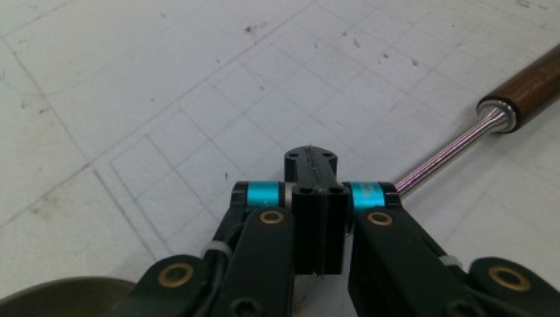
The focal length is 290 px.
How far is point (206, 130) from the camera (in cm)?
13.1
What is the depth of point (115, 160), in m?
0.127
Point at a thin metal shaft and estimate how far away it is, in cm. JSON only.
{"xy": [494, 115], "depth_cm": 11.2}
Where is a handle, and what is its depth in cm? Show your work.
Pixel: (530, 91)
Endpoints: (517, 74), (542, 109)
Span in the image = √((542 − 517)² + (109 − 74)²) = 43 px
Real span ≈ 1.7 cm
Depth = focal length × real span ÷ span in the image = 290 × 1.7 ÷ 43 = 11.5 cm
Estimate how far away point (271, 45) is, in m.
0.153
